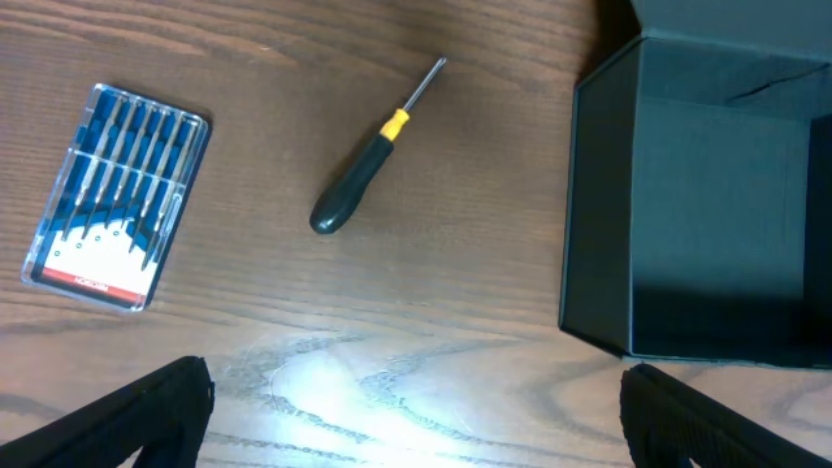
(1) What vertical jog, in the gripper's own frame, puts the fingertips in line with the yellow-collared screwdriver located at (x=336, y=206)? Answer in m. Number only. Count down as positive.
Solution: 0.031
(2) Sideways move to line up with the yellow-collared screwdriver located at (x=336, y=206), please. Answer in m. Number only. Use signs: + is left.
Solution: 0.053
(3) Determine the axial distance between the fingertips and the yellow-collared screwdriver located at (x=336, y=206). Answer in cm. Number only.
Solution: 18.2
